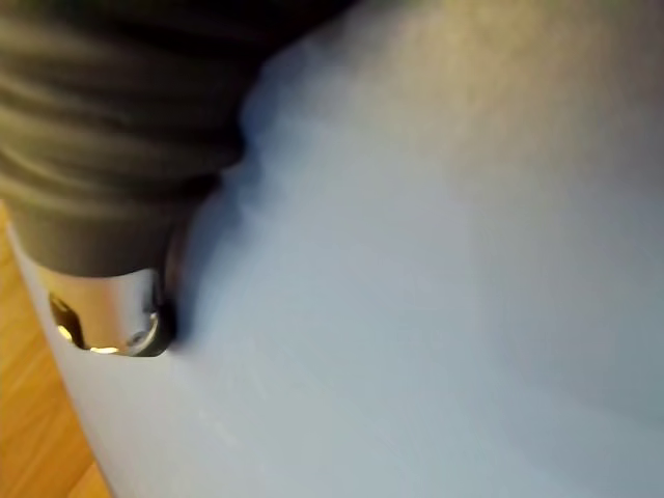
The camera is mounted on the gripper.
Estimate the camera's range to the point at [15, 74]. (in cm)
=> 7.4 centimeters
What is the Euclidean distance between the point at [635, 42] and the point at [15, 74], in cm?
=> 15.1 centimeters
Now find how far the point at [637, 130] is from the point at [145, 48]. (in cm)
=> 12.1 centimeters
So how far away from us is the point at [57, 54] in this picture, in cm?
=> 7.0 centimeters
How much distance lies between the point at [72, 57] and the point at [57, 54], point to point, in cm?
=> 0.3 centimeters
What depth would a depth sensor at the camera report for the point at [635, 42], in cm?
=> 6.9 centimeters
